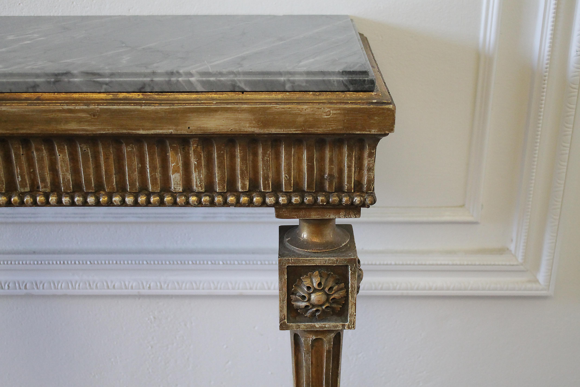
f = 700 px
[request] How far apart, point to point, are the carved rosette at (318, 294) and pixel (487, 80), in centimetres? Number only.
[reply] 40.0
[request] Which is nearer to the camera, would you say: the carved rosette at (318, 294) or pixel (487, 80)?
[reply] carved rosette at (318, 294)
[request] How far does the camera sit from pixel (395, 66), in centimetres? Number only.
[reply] 88.6
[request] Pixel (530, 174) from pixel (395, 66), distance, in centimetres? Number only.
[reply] 22.9
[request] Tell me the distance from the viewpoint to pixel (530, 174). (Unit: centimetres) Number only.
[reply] 91.7
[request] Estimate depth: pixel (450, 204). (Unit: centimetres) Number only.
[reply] 95.1
